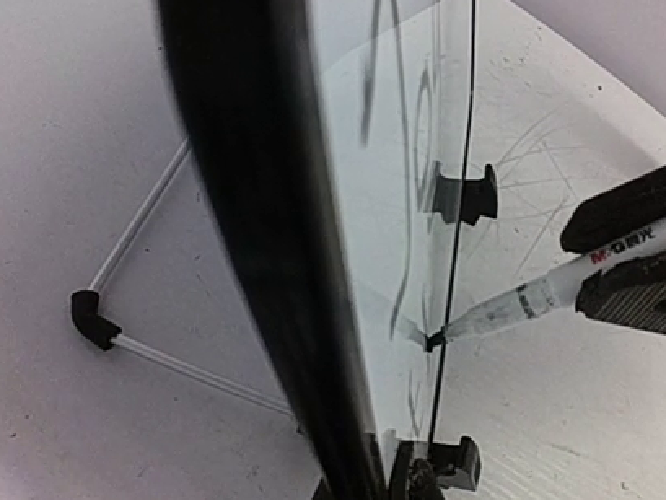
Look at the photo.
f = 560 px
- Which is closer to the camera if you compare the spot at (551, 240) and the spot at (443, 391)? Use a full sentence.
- Of the spot at (551, 240) and the spot at (443, 391), the shallower in depth is the spot at (443, 391).
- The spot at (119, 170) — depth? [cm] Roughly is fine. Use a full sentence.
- The distance between the lens and the spot at (119, 170) is 26 cm.
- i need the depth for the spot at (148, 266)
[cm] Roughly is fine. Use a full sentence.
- The depth of the spot at (148, 266) is 23 cm.
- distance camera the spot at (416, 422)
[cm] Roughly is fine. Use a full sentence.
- In this image, the depth of the spot at (416, 422) is roughly 23 cm.
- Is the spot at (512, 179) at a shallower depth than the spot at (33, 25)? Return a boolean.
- False
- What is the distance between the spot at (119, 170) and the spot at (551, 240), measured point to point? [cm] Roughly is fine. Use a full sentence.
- The vector from the spot at (119, 170) to the spot at (551, 240) has a length of 26 cm.
